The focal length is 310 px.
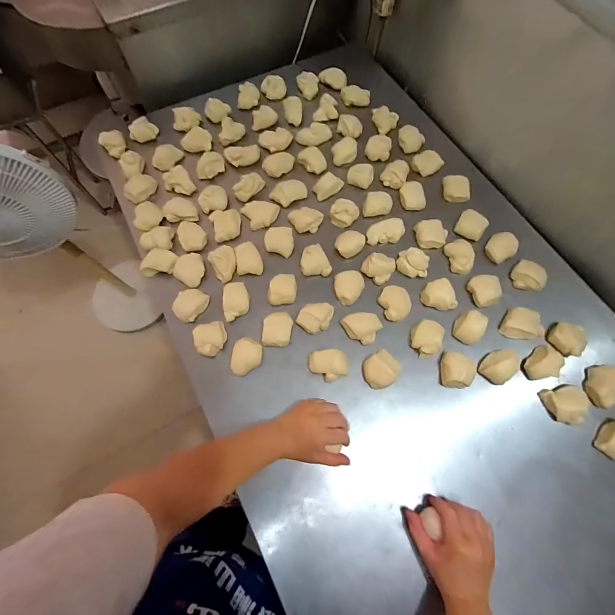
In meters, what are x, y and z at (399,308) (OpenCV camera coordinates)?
(0.180, 0.002, 0.606)

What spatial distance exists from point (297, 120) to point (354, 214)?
13.59 inches

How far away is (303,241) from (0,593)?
0.615 m

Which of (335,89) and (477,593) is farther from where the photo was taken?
(335,89)

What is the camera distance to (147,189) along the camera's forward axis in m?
0.705

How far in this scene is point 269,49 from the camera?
0.891 m

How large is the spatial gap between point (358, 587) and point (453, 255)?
1.995ft

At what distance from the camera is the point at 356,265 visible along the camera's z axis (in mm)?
673

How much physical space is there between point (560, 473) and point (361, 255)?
1.752ft

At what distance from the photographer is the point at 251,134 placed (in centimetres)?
84.4

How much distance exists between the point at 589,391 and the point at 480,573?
1.249 feet

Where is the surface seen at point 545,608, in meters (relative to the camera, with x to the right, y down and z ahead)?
(0.368, 0.466, 0.482)

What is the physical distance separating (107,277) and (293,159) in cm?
112.2

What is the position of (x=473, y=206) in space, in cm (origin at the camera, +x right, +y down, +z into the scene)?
(41.2, -25.0, 77.1)

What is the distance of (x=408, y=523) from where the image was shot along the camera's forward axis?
19.40 inches

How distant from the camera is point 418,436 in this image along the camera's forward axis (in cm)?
54.1

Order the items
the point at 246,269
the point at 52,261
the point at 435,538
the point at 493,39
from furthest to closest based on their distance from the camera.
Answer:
the point at 52,261 > the point at 493,39 > the point at 246,269 > the point at 435,538

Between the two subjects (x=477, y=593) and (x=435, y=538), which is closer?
(x=477, y=593)

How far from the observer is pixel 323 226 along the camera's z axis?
706mm

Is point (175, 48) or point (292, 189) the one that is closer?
point (292, 189)

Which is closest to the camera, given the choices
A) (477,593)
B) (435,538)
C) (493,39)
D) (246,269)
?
(477,593)

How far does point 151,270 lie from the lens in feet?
2.142

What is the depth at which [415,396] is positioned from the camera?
1.819 ft
